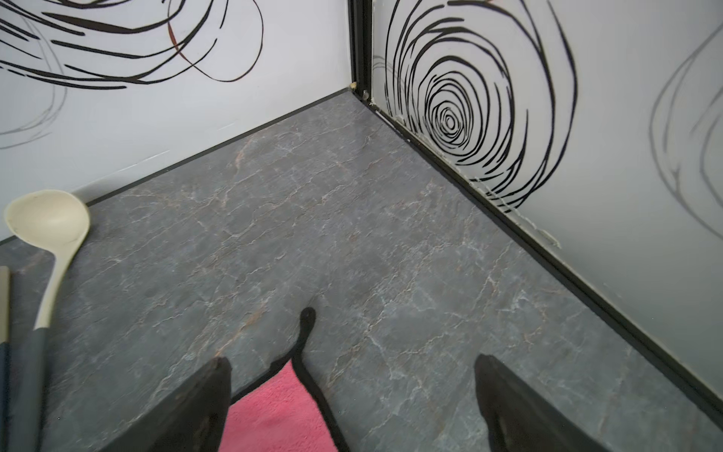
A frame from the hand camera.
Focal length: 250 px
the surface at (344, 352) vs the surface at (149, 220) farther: the surface at (149, 220)
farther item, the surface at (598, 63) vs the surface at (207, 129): the surface at (207, 129)
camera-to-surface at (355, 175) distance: 35.5 cm
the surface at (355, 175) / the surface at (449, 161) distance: 16.9 cm
